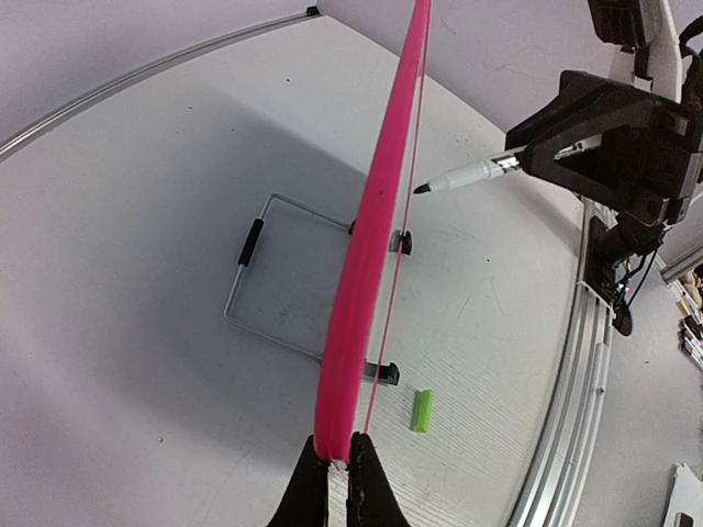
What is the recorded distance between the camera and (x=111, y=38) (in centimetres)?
39.9

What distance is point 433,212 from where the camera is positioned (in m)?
0.487

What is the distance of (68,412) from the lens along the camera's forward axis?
234mm

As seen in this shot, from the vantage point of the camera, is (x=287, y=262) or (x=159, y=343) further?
(x=287, y=262)

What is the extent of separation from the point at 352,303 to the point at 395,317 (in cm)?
33.7

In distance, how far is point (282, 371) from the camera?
32.0 cm

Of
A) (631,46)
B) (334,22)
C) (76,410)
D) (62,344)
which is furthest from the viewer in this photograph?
(334,22)

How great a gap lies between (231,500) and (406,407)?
183mm

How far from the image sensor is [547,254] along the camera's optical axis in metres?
0.534

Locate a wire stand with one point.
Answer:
(281,276)

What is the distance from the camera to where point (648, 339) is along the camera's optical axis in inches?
20.60

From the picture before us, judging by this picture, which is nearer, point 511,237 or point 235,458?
point 235,458

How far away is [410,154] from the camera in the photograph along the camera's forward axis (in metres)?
0.536

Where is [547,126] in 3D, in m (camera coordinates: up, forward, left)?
(0.064, 0.157, -0.101)

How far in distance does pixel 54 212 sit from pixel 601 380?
2.349ft

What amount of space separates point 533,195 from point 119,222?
635 mm

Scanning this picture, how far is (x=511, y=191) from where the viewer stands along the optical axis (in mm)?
584

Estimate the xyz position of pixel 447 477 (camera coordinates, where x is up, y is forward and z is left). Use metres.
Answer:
(-0.214, 0.312, -0.103)
